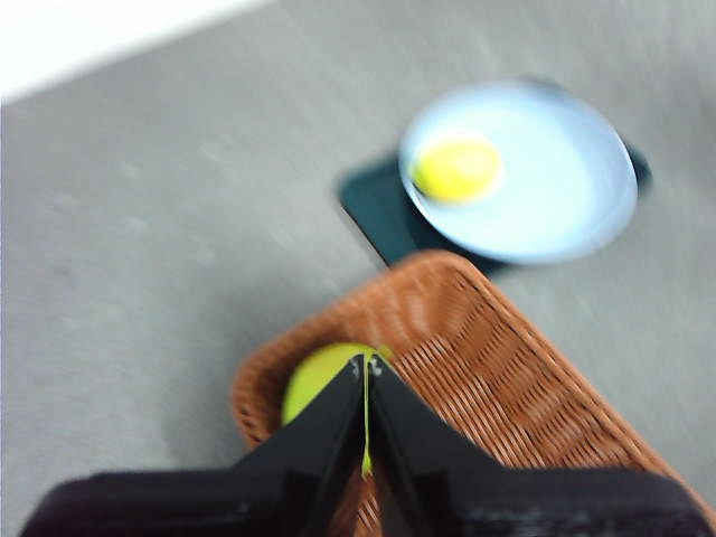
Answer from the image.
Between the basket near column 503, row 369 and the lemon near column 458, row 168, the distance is eighteen centimetres.
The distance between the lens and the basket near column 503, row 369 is thirty-six centimetres.
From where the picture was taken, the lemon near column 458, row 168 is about forty-four centimetres away.
